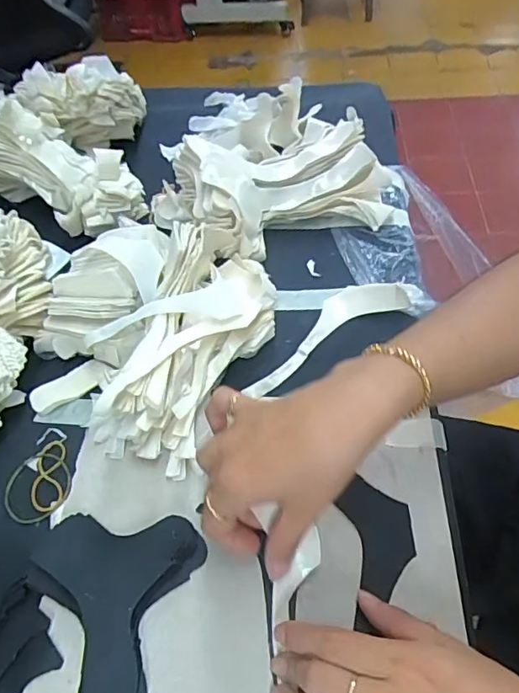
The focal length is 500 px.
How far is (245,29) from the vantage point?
2299mm

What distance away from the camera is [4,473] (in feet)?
1.238

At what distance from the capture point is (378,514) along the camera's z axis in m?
0.345

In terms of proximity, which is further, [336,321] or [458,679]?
[336,321]

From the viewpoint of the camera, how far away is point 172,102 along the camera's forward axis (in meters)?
0.700

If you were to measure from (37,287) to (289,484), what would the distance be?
29.2cm

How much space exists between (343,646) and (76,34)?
5.549 ft

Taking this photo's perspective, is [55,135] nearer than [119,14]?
Yes

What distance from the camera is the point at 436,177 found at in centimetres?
172.6

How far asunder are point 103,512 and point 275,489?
0.492 feet

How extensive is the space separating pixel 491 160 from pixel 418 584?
5.849 feet

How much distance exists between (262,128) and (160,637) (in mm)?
520

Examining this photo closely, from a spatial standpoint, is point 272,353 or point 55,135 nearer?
point 272,353

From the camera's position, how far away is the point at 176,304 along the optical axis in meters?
0.383

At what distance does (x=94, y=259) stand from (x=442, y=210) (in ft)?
1.251

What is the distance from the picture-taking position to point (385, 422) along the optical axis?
0.272m

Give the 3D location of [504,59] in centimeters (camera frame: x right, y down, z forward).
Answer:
(102.0, -119.2, 221.8)

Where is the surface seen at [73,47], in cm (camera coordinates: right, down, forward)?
(-55.2, -88.0, 153.5)

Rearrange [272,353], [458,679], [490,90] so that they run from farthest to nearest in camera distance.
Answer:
[490,90] → [272,353] → [458,679]

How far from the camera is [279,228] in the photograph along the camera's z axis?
0.524 meters

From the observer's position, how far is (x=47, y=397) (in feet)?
1.340

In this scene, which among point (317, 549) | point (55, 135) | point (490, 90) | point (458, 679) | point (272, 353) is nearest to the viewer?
point (458, 679)

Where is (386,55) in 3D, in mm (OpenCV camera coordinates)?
(502, -1148, 2093)
